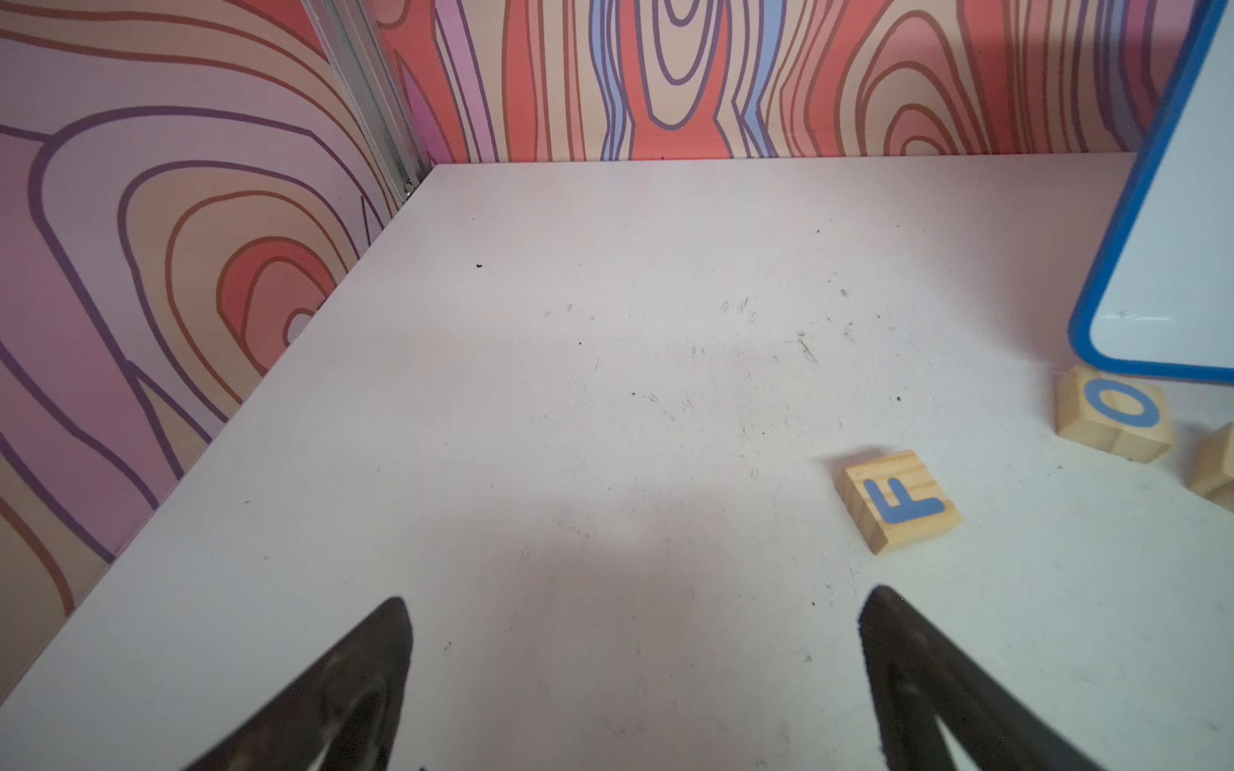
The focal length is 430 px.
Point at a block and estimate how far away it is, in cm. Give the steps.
Position in the image: (897, 504)
Opposite edges: (856, 523), (933, 478)
Size in the image = √((933 - 856)² + (523 - 478)²) = 89 px
Actual size ≈ 3.3 cm
Distance = focal length × actual size / size in the image = 430 × 3.3 / 89 = 15.9 cm
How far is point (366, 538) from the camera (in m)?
0.18
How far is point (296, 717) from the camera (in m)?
0.07
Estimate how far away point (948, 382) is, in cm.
20.8
